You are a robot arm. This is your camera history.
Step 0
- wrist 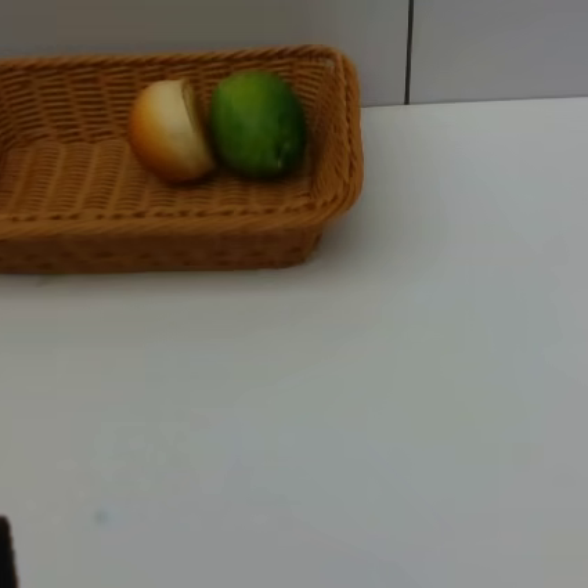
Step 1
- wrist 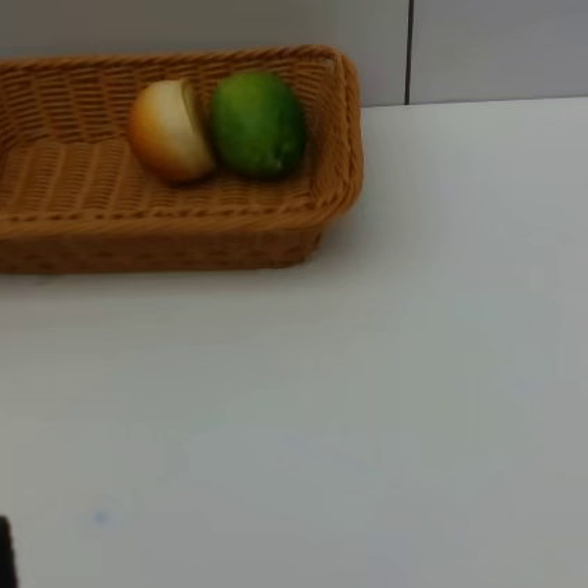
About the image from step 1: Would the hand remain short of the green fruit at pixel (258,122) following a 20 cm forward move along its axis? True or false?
True.
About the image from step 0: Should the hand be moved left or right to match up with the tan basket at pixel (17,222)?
left
